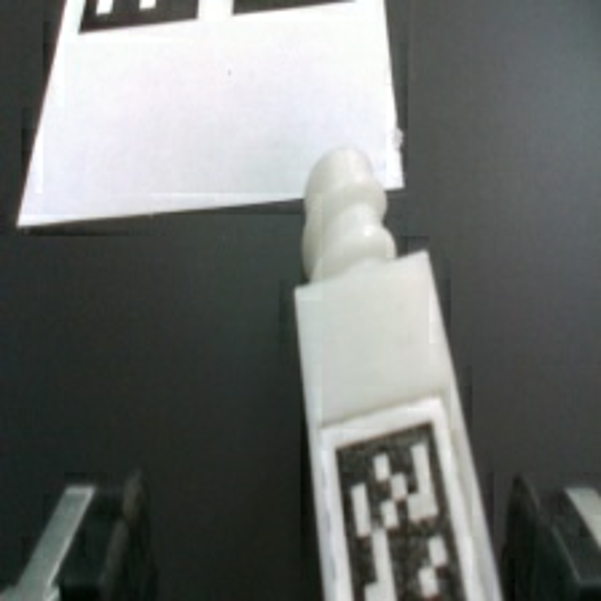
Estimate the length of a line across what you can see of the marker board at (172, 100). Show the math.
Actual size ≈ 13.1 cm
Opposite edges: (41, 114), (391, 79)
Size in the image = √((391 - 41)² + (114 - 79)²) = 352 px
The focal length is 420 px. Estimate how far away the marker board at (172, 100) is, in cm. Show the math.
Depth = focal length · actual size / size in the image = 420 · 13.1 / 352 = 15.6 cm
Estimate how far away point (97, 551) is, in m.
0.069
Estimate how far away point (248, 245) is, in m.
0.137
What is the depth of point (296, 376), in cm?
12.3
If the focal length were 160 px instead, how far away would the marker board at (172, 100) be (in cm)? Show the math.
Depth = focal length · actual size / size in the image = 160 · 13.1 / 352 = 6.0 cm
